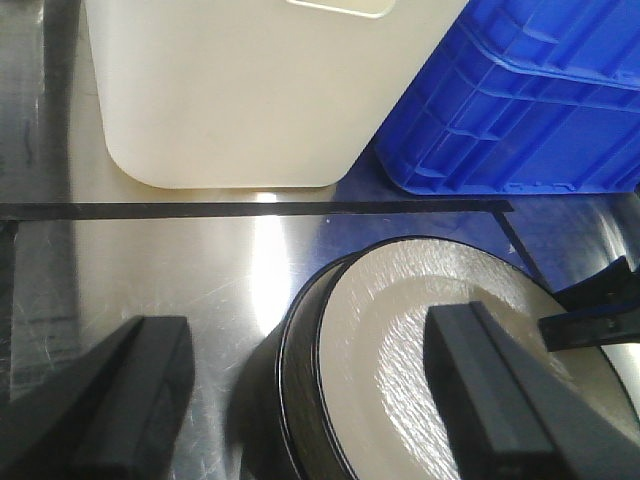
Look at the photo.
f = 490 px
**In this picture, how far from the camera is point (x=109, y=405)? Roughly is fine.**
About 8 cm

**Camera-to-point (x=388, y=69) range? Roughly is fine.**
About 36 cm

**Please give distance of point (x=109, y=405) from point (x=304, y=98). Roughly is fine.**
About 30 cm

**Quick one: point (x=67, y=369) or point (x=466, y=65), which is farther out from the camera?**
Point (x=466, y=65)

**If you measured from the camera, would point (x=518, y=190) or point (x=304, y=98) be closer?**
Point (x=304, y=98)

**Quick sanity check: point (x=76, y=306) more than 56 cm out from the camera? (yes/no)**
No

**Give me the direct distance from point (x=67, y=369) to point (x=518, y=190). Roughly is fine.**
About 59 cm

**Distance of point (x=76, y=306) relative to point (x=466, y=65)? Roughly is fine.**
About 35 cm

